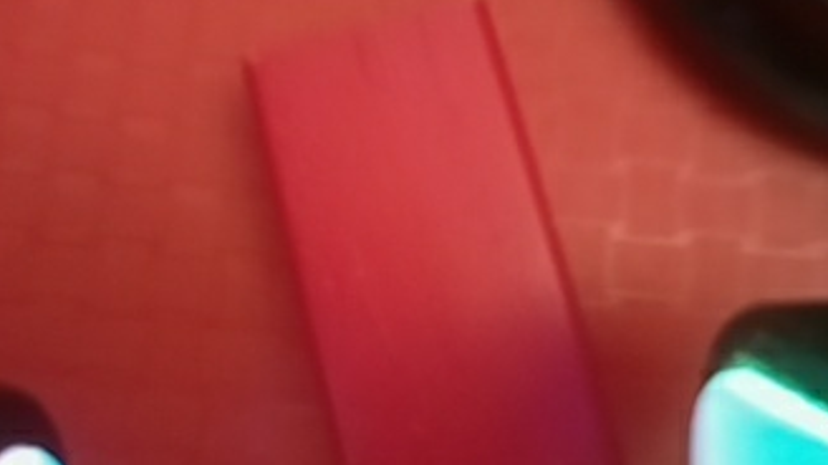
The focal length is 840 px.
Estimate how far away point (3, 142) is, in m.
0.11
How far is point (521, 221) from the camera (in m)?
0.09
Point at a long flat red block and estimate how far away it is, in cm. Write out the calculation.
Position in the image: (437, 357)
Opposite edges: (336, 425), (582, 358)
Size in the image = √((582 - 336)² + (425 - 358)²) = 255 px
Actual size ≈ 2.7 cm
Distance from the camera = focal length × actual size / size in the image = 840 × 2.7 / 255 = 8.9 cm
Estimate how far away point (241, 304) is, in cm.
10.3
